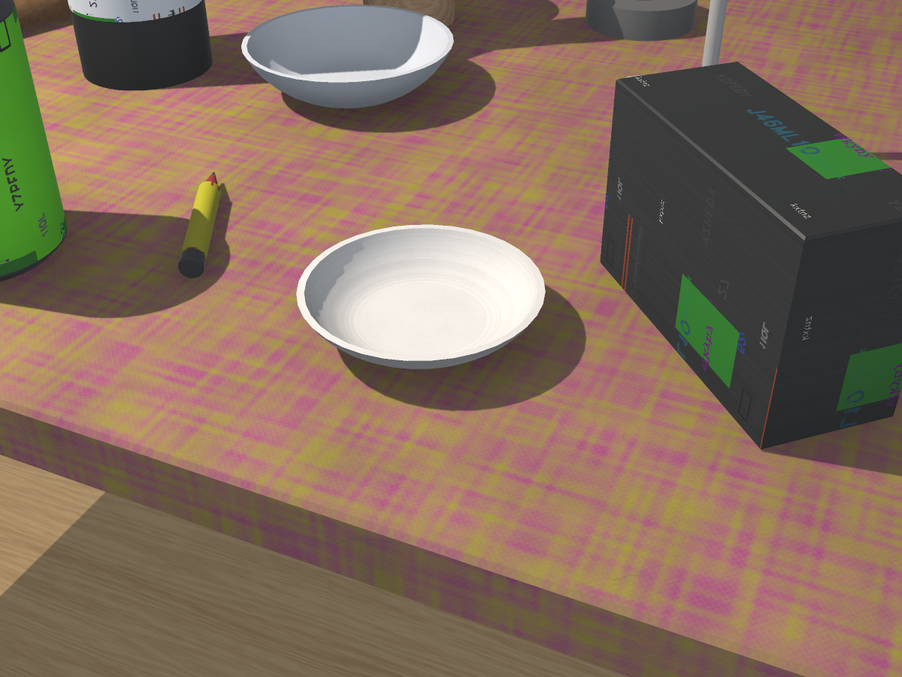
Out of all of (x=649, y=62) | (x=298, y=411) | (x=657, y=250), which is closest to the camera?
(x=298, y=411)

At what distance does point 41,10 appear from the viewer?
0.705m

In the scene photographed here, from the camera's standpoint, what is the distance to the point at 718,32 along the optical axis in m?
0.523

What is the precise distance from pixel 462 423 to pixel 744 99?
0.527 feet

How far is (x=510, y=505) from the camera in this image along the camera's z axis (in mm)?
361

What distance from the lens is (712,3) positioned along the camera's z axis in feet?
1.695

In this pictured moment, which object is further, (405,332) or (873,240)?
(405,332)

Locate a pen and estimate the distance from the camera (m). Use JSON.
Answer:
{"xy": [200, 229], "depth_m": 0.485}

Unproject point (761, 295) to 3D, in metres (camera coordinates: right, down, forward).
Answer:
(0.101, -0.014, 0.361)

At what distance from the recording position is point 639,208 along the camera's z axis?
43.4cm

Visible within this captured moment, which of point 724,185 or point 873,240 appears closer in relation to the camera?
point 873,240

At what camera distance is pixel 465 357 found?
397 millimetres

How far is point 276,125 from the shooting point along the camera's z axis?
595 millimetres

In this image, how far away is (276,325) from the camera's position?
0.444 m

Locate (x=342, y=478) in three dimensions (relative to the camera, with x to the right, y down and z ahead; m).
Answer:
(-0.036, 0.047, 0.371)

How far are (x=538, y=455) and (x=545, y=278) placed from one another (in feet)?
0.369

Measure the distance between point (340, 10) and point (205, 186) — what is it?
7.82 inches

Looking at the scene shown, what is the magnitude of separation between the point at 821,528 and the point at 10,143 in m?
0.337
